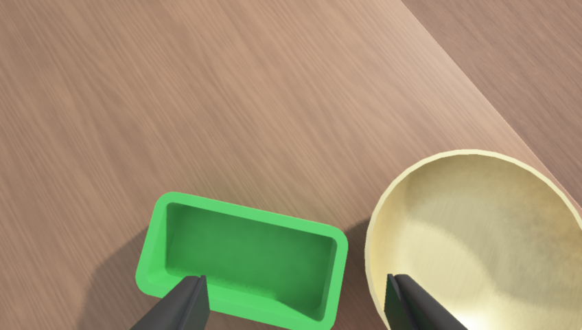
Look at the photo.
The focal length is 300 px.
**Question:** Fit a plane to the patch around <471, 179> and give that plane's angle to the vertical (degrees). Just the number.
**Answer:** 45

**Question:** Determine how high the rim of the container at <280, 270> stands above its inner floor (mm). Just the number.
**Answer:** 27

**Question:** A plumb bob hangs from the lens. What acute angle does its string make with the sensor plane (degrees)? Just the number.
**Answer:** 80

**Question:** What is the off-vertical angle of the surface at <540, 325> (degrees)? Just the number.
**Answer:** 37

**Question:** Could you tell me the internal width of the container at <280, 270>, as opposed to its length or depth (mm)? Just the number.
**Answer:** 51

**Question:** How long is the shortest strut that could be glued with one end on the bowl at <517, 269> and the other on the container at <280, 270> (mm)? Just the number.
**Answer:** 10

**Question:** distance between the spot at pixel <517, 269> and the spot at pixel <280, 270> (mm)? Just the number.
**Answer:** 163

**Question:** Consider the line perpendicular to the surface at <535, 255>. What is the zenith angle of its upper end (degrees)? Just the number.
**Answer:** 40

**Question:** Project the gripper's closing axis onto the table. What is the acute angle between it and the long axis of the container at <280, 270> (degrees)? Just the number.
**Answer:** 13

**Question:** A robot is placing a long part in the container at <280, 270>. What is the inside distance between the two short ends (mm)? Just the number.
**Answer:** 113

